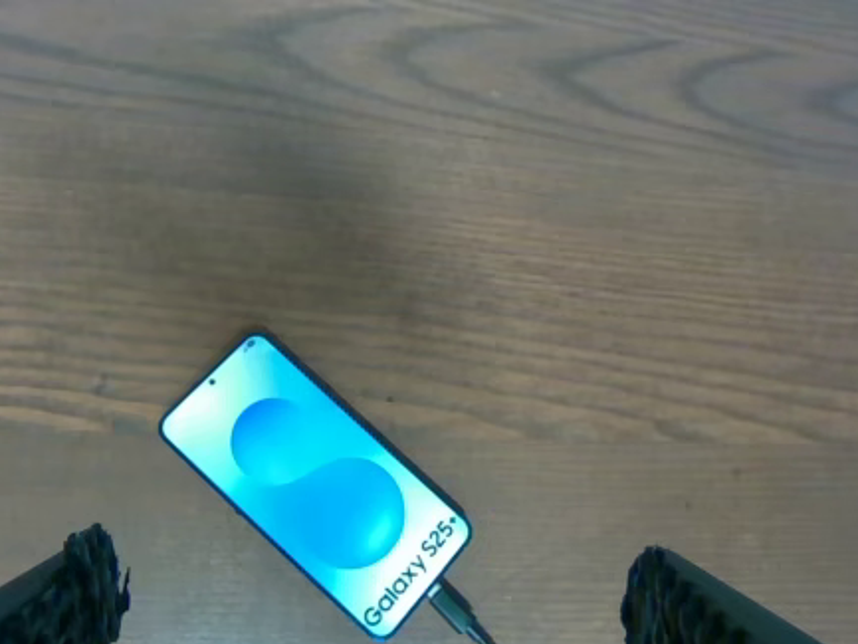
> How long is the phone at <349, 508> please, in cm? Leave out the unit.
15.5
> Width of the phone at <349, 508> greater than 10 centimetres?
Nope
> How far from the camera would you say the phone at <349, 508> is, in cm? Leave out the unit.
32.4
